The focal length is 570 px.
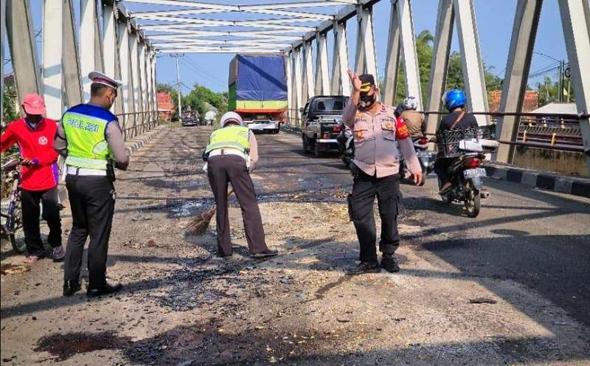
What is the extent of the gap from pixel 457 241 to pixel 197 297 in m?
2.94

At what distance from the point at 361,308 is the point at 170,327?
131 centimetres

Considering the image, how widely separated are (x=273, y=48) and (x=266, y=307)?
37.0m

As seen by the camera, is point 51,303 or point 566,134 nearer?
point 51,303

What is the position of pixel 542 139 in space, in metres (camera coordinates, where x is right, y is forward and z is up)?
(9.01, 20.83, 1.57)

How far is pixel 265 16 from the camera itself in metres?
28.2

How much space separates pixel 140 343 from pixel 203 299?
2.73ft

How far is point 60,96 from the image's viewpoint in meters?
10.4

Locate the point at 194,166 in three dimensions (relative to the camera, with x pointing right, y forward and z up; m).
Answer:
(-2.55, 14.51, 0.42)

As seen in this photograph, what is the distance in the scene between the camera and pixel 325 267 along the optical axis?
505 cm

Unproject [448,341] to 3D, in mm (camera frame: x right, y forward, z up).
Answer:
(916, 3426, -947)

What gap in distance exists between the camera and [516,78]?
1216 cm

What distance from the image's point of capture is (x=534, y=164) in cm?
1538

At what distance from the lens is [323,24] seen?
30.0 m

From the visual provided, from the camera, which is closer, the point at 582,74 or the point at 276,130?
the point at 582,74

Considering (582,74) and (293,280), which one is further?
(582,74)

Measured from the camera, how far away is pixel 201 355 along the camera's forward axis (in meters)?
3.31

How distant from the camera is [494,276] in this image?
4711 millimetres

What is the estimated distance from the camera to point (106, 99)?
4.51 m

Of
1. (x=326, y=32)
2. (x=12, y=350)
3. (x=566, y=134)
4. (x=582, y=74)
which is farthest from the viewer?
(x=326, y=32)

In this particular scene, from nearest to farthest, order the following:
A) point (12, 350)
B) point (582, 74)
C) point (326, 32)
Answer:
point (12, 350) < point (582, 74) < point (326, 32)

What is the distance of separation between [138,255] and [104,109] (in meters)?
1.76

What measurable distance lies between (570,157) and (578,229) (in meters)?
7.77
